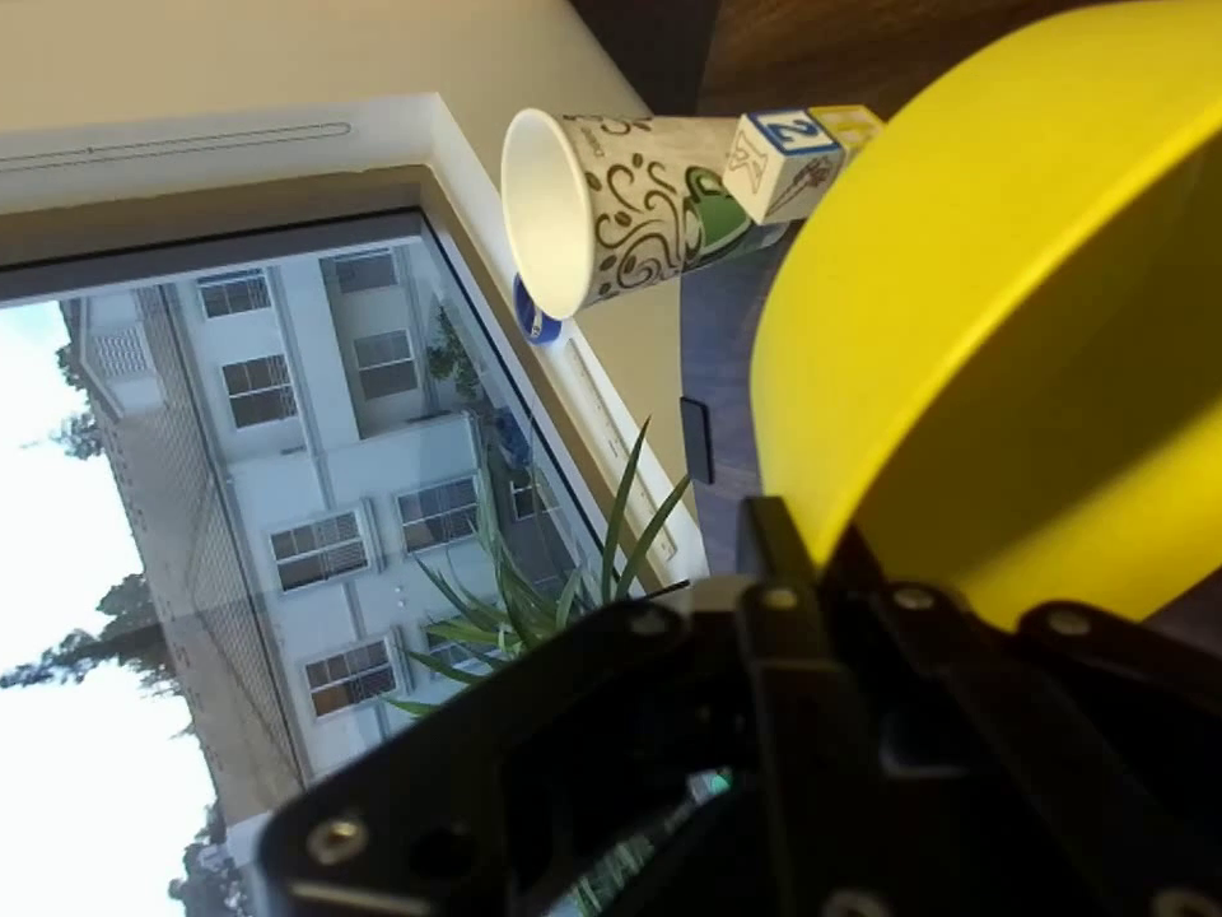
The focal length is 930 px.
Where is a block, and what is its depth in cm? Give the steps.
Pixel: (786, 157)
Edges: (739, 201), (818, 122)
Apparent size = sqrt((818 - 739)**2 + (201 - 122)**2) = 112 px
Actual size ~ 4.1 cm
Distance from the camera = focal length * actual size / apparent size = 930 * 4.1 / 112 = 34.0 cm
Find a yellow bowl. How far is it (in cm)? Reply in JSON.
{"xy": [1091, 345], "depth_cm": 23.1}
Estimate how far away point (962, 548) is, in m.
0.230
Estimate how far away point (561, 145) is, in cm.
36.9
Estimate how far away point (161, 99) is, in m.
1.182
